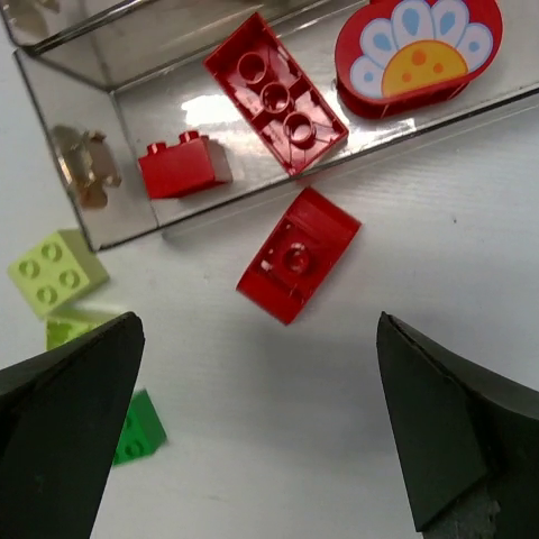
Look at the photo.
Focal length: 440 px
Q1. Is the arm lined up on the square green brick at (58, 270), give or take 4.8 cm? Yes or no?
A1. No

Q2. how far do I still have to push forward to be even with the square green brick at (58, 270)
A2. 6.0 cm

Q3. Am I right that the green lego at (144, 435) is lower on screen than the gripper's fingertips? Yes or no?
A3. Yes

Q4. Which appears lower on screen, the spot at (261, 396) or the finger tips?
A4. The spot at (261, 396)

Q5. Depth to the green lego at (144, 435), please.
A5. 23.2 cm

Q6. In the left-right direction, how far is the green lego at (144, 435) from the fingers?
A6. 6.4 cm to the left

